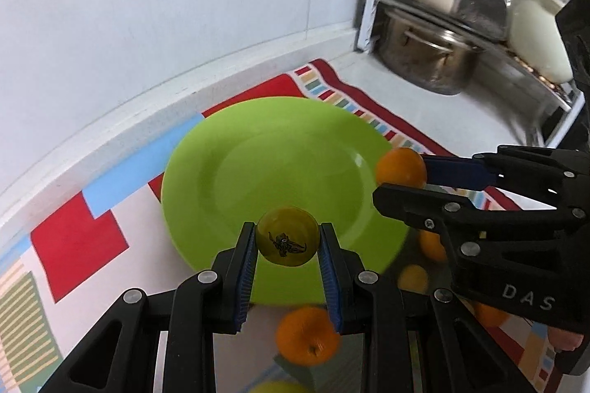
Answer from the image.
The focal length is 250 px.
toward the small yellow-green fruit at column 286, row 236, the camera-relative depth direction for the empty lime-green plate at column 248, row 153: closer
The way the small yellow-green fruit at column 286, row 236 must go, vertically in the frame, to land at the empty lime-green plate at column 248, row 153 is up.
